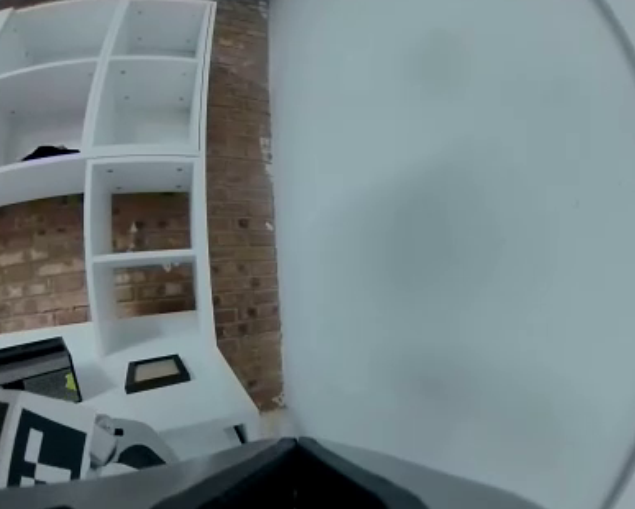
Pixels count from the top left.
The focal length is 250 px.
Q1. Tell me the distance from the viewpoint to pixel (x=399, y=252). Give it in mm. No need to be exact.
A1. 472

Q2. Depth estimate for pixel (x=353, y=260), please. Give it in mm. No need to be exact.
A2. 590

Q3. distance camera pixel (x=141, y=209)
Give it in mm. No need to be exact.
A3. 753

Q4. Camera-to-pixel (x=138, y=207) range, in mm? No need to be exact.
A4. 748

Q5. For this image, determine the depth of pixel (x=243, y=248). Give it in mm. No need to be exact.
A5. 931

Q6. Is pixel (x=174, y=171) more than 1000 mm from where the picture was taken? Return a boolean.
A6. false

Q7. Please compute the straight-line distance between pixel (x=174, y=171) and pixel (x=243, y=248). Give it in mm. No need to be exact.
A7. 389

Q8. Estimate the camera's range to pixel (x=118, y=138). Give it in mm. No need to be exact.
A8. 672

